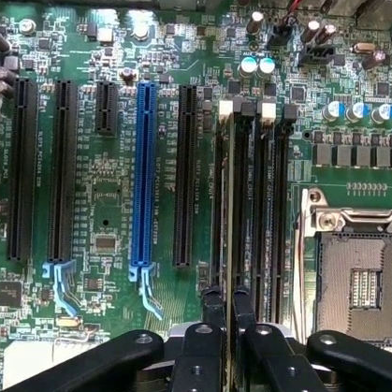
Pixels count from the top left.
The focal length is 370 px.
Query: Please report the distance between the lens and the ram at (227, 222).
Result: About 7.3 inches.
Query: Work out how far the point at (357, 266) is from the camera's viewpoint.
Result: About 7.4 inches.
Query: distance from camera to the processor socket at (360, 277)?
Result: About 7.4 inches.
Query: Any idea how far the processor socket at (360, 277) is from the ram at (227, 222)?
Result: About 3.0 inches.
Query: What distance separates the point at (11, 162) from the camera?
Result: About 7.0 inches.
Query: closer to camera: the point at (355, 83) or the point at (151, 384)?
Result: The point at (151, 384).
Query: What's the distance to the point at (5, 164) from the camera position?
Result: About 7.3 inches.
